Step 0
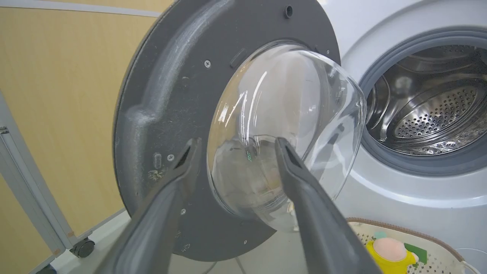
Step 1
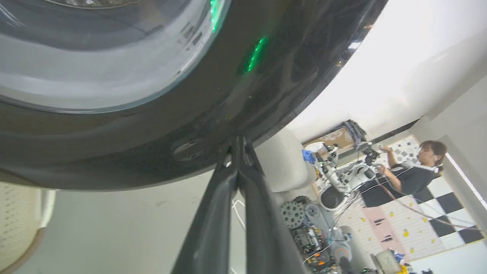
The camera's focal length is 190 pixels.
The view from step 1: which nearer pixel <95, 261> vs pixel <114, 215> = pixel <95, 261>
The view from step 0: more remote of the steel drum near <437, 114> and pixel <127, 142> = steel drum near <437, 114>
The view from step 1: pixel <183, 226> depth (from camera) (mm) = 711
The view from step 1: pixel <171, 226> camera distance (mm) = 666
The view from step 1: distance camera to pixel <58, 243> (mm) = 390
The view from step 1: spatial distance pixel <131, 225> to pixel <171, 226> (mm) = 152
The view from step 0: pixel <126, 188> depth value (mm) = 193
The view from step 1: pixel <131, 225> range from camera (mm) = 549
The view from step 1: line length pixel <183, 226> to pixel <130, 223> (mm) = 214
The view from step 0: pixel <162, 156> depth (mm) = 200
